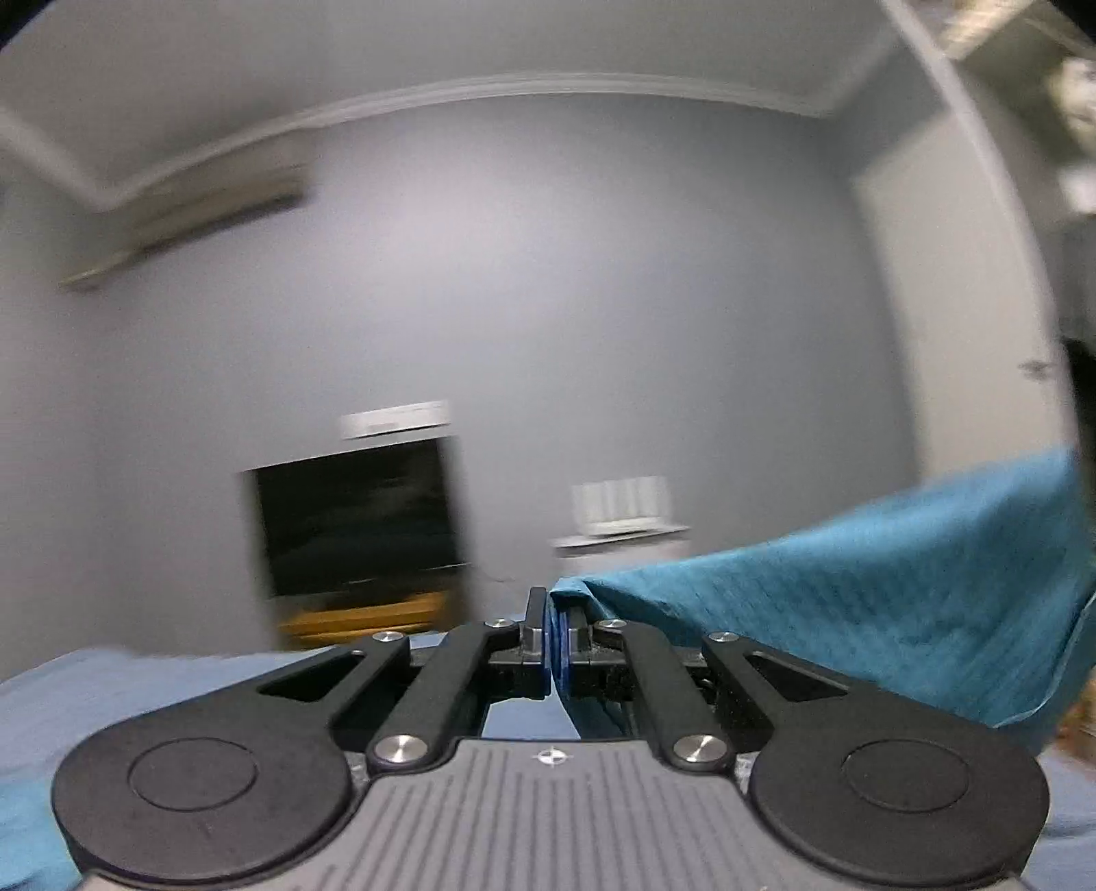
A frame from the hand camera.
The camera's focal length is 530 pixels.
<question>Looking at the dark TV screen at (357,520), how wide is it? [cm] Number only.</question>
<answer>45.8</answer>
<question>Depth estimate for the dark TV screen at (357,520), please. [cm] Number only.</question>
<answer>173.4</answer>
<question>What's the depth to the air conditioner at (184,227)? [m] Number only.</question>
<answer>1.859</answer>
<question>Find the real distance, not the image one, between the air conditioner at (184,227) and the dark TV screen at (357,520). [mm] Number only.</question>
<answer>1734</answer>
